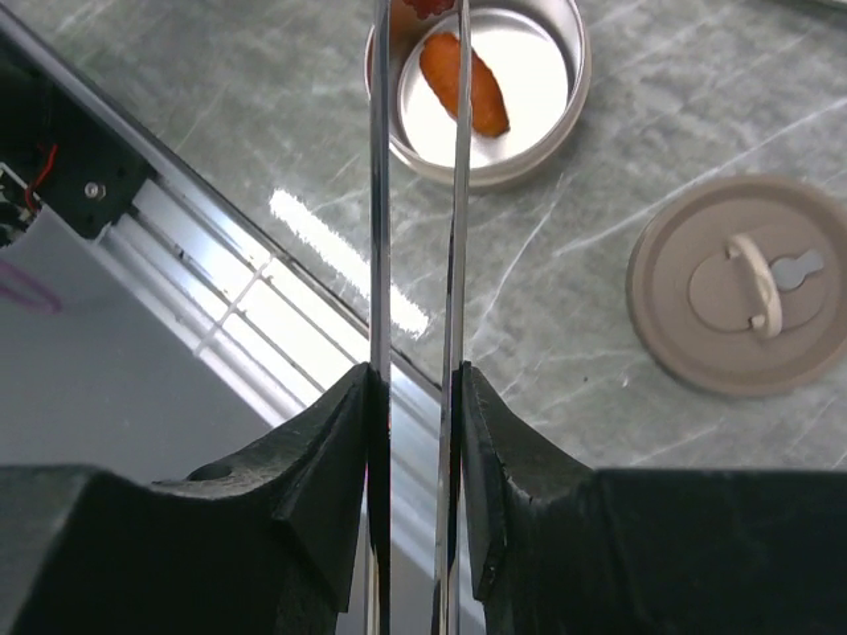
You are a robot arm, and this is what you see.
Q: By how much should the gripper move forward to bring its tips level with the food seen at 440,56? Answer in a sentence.
A: The approach-axis offset between the TCP and the food seen at 440,56 is 21.5 centimetres.
Q: How far must I translate sideways so my jaws align with the brown lid seen at 736,281? Answer in a sentence.
A: The arm's lateral step to align the jaws with the brown lid seen at 736,281 is 16.2 centimetres right.
Q: Along the viewing direction, how far away is the brown lid seen at 736,281? Answer in a sentence.
A: The brown lid seen at 736,281 is at a depth of 26.8 centimetres.
Q: How far should I advance the hand so its fingertips are level with the round silver tin seen at 531,42? Answer in a sentence.
A: Along where the gripper points, the separation between its tips and the round silver tin seen at 531,42 is 22.7 centimetres.
Q: In the left-right direction, how far is the round silver tin seen at 531,42 from the fingers? Answer in a sentence.
A: I need to move sideways to line up with the round silver tin seen at 531,42, and the move is 5.9 centimetres right.
Q: What's the sideways correction so the jaws line up with the food seen at 440,56? Answer in a sentence.
A: The lateral move that lines the hand up with the food seen at 440,56 is 0.7 centimetres right.
